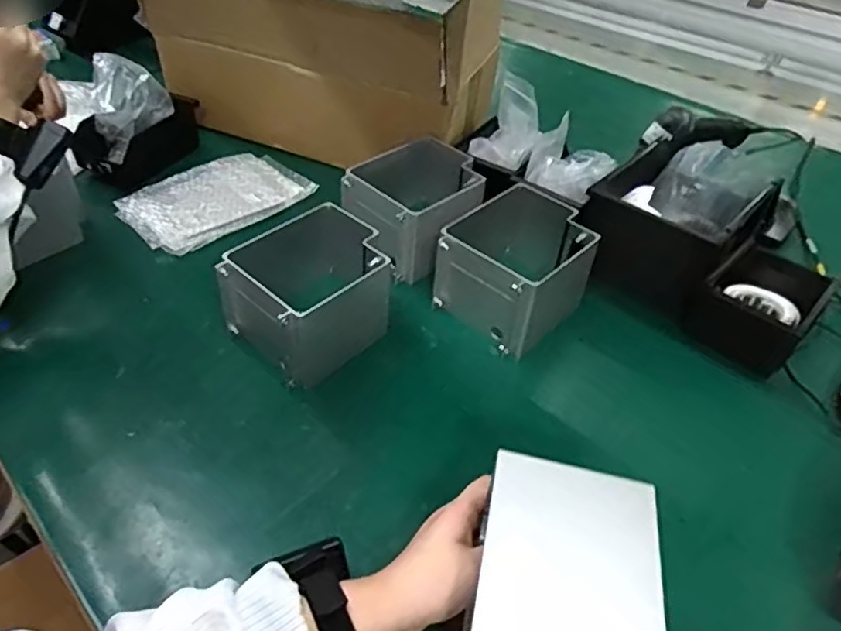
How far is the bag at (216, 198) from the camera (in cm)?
87.0
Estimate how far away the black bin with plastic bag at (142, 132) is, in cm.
90.6
